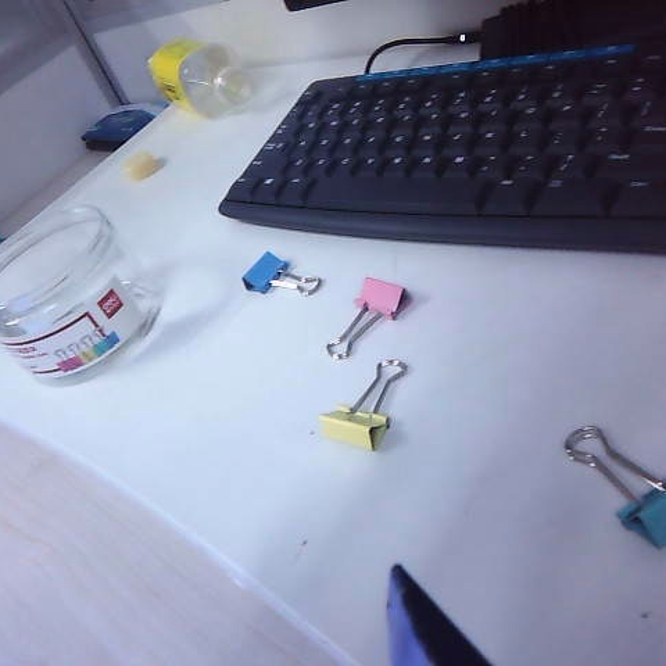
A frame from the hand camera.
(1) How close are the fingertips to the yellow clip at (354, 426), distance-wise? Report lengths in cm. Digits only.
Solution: 17.3
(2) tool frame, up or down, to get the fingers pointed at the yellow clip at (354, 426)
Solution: down
